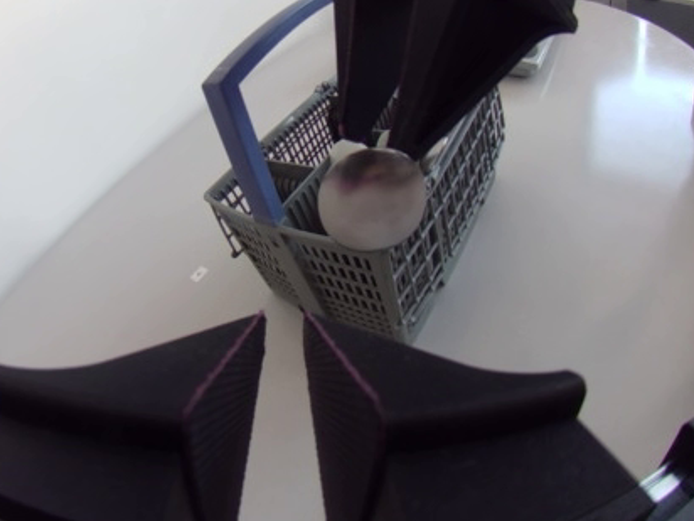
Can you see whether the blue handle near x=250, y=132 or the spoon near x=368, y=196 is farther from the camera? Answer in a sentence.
For the blue handle near x=250, y=132 versus the spoon near x=368, y=196, the deeper object is the blue handle.
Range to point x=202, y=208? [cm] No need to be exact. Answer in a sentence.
The depth of point x=202, y=208 is 47 centimeters.
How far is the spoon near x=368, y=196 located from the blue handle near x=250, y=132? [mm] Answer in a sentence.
The estimated distance from the blue handle near x=250, y=132 to the spoon near x=368, y=196 is 83 millimeters.
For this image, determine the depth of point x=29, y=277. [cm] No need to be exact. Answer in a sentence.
Looking through the camera, point x=29, y=277 is about 49 centimeters away.
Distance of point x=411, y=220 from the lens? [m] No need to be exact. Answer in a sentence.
From the lens, point x=411, y=220 is about 0.14 meters away.
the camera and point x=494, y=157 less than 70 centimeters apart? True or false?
true
